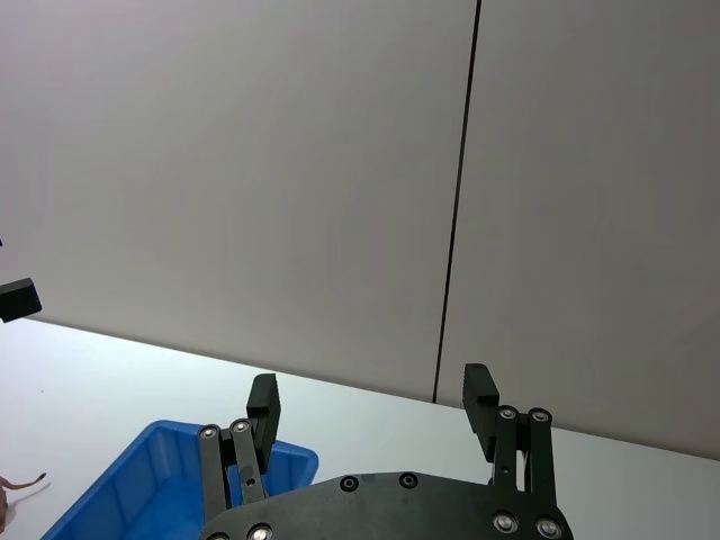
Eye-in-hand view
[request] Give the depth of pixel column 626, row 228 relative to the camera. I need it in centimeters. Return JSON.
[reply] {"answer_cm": 44.5}
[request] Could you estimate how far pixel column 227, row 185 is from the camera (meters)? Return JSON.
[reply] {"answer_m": 0.567}
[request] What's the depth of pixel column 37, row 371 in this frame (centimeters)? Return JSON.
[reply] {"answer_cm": 62.4}
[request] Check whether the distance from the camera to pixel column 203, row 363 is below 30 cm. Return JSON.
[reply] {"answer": false}
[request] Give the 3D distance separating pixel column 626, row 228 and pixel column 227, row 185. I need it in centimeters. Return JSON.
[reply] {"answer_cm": 46.0}
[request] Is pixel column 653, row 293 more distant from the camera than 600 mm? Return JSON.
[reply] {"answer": false}
